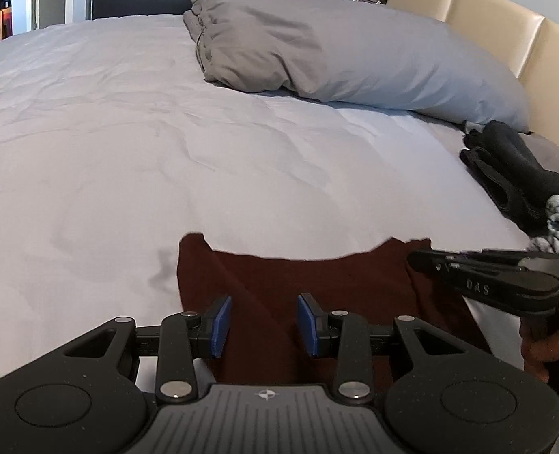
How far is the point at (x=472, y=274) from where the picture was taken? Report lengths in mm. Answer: Approximately 166 mm
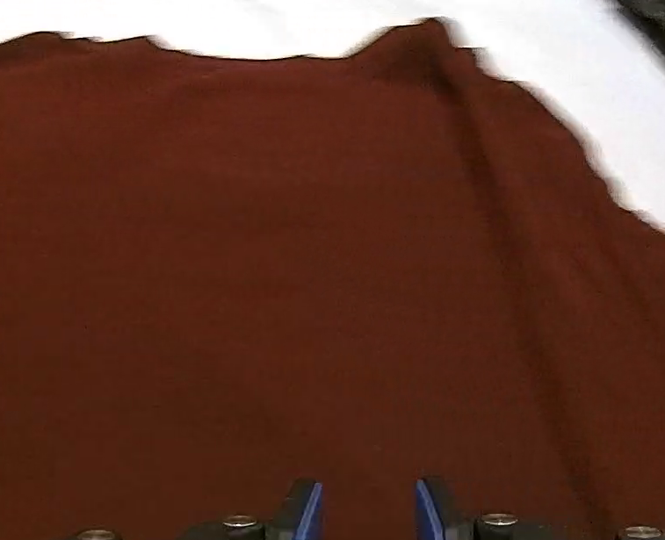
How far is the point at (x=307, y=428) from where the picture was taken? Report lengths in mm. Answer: Approximately 208 mm
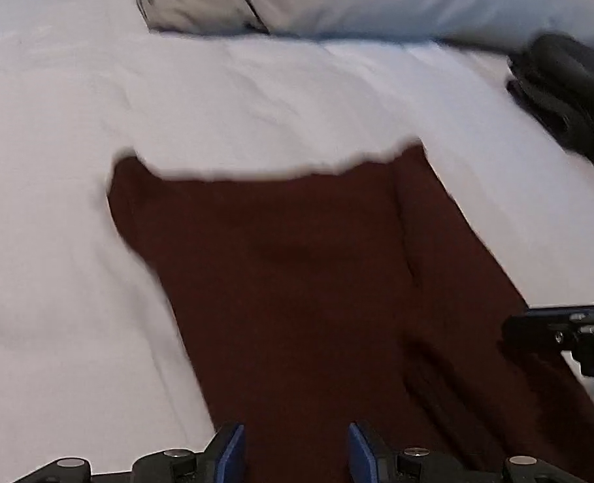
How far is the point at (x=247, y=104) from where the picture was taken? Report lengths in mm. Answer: Approximately 445 mm
